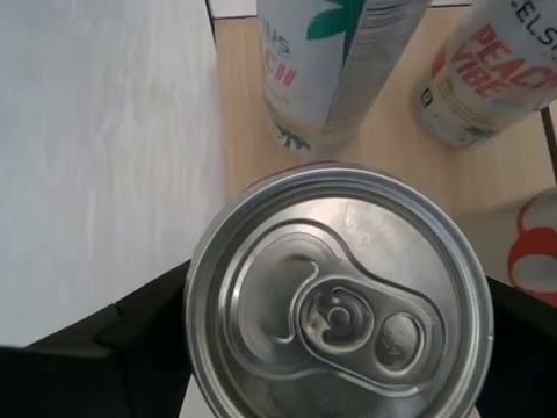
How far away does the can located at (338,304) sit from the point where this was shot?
About 3.0 inches.
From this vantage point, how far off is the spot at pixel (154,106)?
About 10.8 inches.
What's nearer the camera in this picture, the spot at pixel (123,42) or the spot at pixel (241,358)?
The spot at pixel (241,358).
